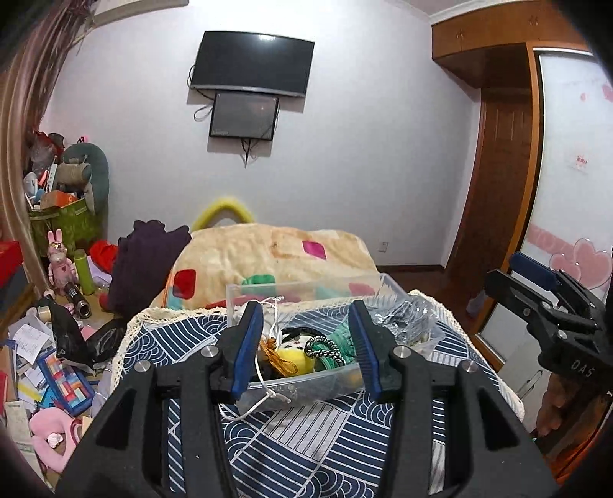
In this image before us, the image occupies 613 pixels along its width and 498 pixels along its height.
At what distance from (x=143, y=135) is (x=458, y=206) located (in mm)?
2729

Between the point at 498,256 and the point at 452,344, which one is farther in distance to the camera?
the point at 498,256

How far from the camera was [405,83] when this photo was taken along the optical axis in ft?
4.574

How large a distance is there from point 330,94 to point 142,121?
1.253 metres

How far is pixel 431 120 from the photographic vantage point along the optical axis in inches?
61.83

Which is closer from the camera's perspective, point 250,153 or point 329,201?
point 250,153

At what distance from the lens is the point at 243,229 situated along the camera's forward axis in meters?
0.827

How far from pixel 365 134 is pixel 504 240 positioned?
144.0cm

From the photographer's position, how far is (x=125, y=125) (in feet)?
3.402

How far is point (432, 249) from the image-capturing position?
7.019 feet

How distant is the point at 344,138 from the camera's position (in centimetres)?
148.5

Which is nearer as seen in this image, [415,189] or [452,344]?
[452,344]

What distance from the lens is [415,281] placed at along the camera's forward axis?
201.4 centimetres

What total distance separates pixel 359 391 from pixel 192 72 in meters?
1.667

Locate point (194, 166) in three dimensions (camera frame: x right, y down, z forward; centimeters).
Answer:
(-71.2, -51.2, 131.1)

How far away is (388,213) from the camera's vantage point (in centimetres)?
182.4

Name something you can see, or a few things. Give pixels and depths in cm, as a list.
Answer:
- beige fleece blanket (268,249): 76.3 cm
- cream drawstring pouch (269,315): 26.2 cm
- navy-and-white cloth (307,441): 18.5 cm
- yellow plush toy (297,354): 22.1 cm

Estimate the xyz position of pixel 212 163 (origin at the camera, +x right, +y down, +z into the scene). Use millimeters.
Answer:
(-597, -531, 1335)
